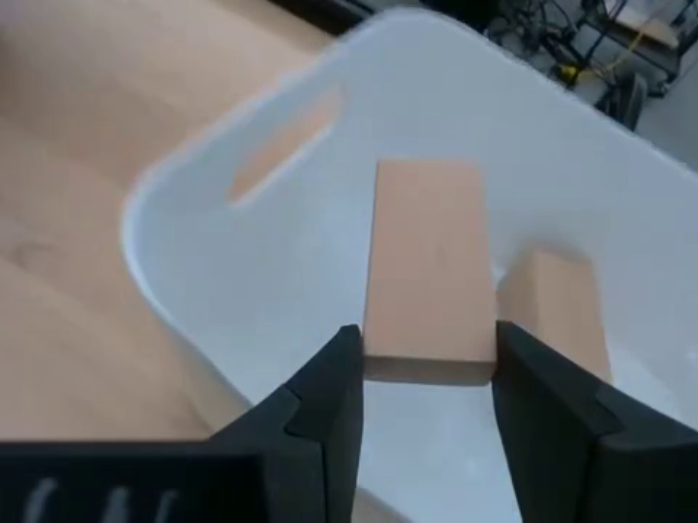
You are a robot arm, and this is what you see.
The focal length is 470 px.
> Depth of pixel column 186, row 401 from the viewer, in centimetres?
The camera is 14.4 cm from pixel column 186, row 401.
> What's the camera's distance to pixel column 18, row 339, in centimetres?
About 14.2 cm from the camera.
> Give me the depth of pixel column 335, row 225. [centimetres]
Close to 18.6 cm.
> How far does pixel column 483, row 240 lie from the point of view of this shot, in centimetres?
Close to 11.3 cm.
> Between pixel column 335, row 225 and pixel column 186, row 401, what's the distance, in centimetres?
roughly 8.3 cm
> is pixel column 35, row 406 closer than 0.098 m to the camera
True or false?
false
